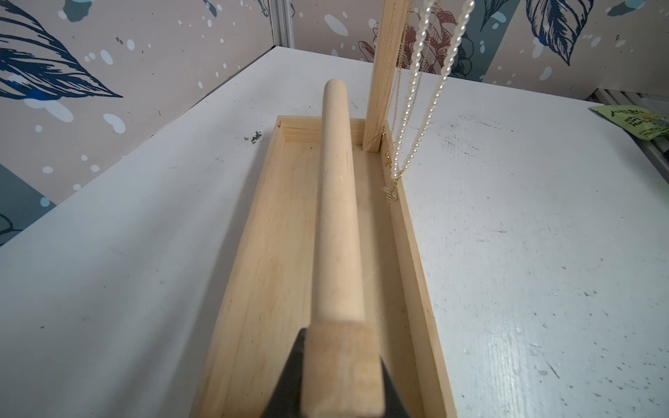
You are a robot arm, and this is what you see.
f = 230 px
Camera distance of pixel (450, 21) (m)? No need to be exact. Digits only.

0.49

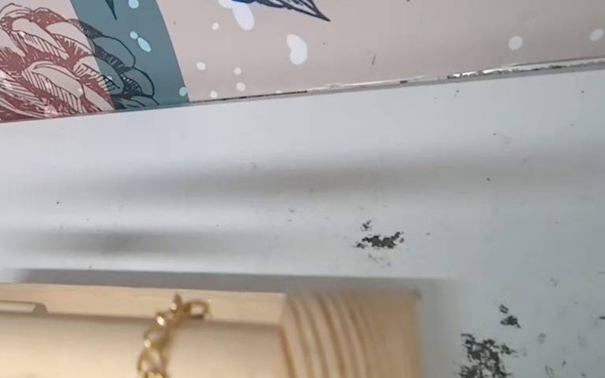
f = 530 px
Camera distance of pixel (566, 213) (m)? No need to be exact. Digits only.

0.38

